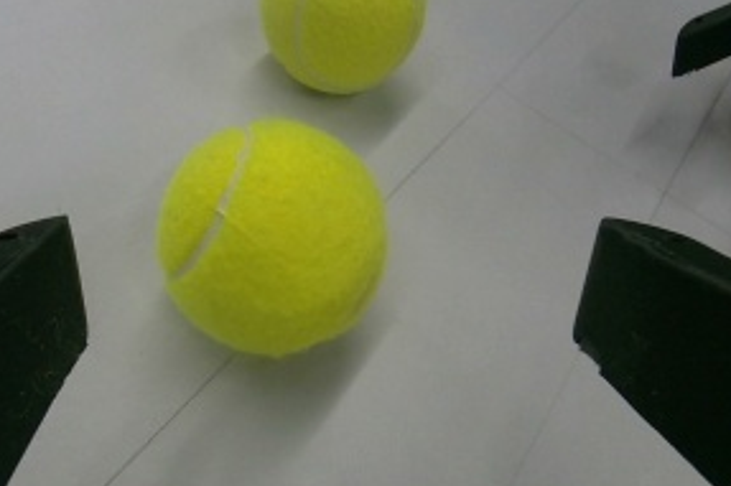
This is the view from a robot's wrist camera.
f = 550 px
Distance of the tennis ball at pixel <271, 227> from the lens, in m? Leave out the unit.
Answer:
0.130
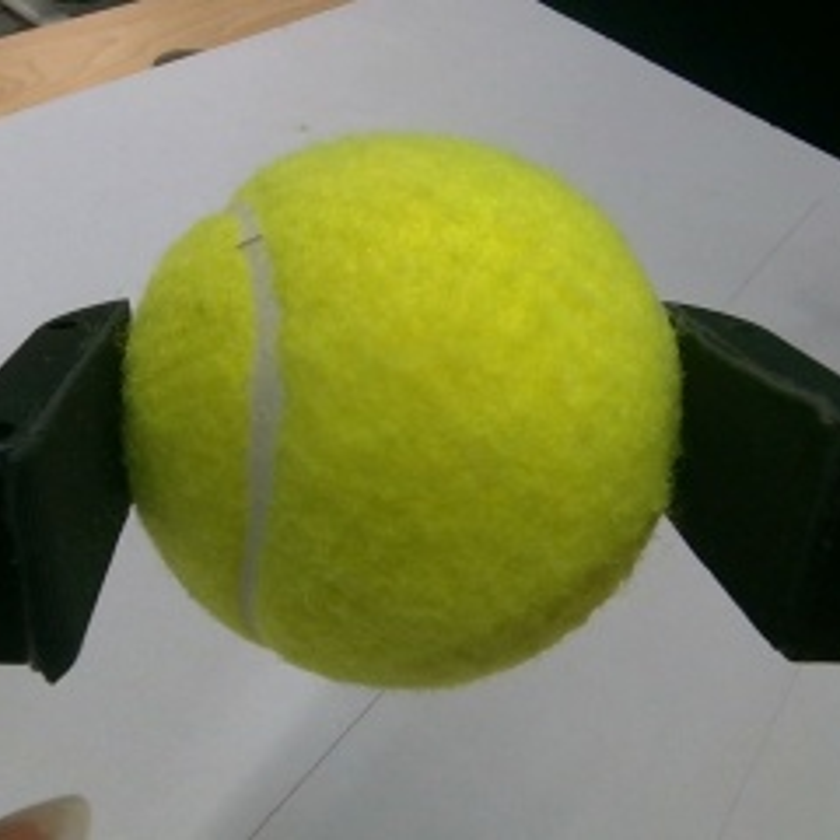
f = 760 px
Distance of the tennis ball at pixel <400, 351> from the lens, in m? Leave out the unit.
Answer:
0.077
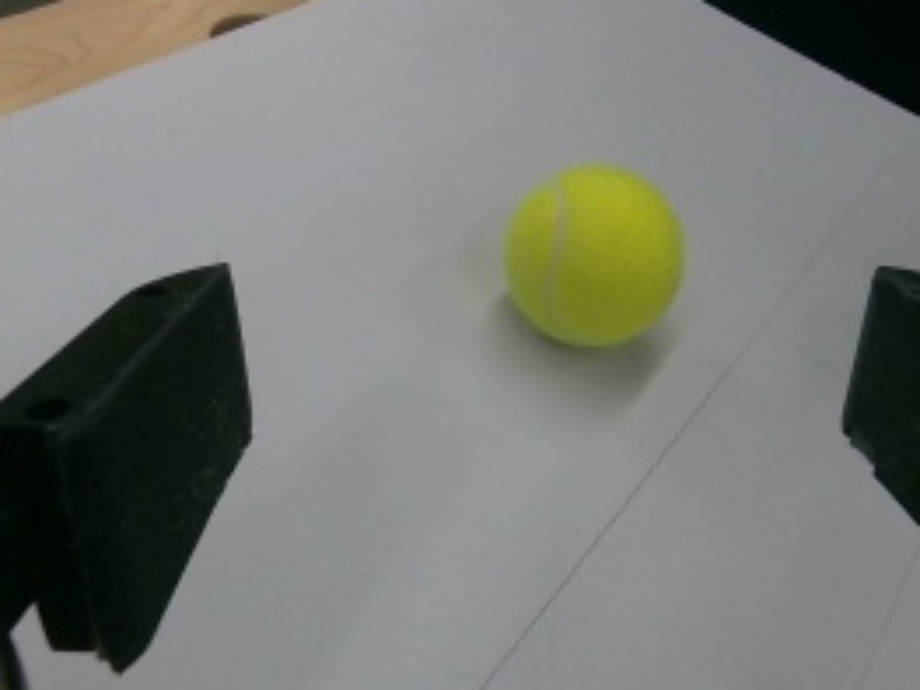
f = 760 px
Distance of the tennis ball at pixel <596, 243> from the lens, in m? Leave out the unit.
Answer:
0.256
